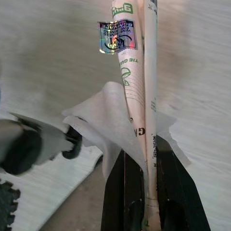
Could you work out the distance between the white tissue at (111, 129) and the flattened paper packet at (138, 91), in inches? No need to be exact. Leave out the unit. 1
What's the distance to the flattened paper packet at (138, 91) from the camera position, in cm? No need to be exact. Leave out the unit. 9
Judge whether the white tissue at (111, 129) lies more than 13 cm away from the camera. No.
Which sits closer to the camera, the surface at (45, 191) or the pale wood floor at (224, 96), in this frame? pale wood floor at (224, 96)
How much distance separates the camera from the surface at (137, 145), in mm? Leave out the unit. 81
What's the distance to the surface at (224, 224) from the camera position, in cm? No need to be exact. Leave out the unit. 56
